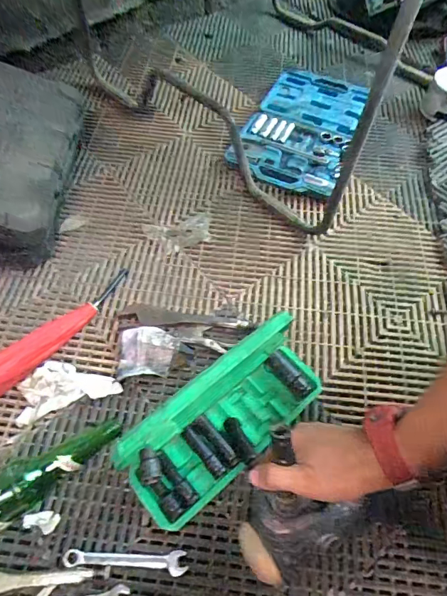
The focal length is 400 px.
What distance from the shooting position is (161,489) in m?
0.509

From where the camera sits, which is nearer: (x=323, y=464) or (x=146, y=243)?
(x=323, y=464)

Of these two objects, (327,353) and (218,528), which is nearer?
(218,528)

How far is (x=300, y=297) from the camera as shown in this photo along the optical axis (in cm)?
69.7

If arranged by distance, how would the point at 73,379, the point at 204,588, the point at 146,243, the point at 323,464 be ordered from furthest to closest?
the point at 146,243 → the point at 73,379 → the point at 204,588 → the point at 323,464

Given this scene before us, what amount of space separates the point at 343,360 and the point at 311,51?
91.6 cm

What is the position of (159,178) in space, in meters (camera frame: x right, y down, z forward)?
(-0.134, -0.249, 0.842)

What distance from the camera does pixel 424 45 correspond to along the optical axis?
1.091m

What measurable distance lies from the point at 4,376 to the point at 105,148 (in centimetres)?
52.5

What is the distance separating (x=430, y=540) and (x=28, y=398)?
0.574 meters

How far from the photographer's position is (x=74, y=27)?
1062 millimetres

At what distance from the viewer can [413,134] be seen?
36.65 inches

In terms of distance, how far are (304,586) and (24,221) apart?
0.636 metres

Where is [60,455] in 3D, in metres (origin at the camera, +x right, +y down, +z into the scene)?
(-0.207, 0.200, 0.513)

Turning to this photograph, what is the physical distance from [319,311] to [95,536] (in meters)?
0.464

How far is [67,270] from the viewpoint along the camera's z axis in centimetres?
70.8

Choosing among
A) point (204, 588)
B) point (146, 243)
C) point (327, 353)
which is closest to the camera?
point (204, 588)

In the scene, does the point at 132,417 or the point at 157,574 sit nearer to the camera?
the point at 157,574

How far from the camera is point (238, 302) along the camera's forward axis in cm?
69.3

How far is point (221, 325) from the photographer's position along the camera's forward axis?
65.1cm

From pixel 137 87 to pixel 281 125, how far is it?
35.7 cm

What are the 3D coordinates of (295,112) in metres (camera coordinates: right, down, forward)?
(0.165, -0.425, 0.922)

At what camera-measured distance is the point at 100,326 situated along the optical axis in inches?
25.89
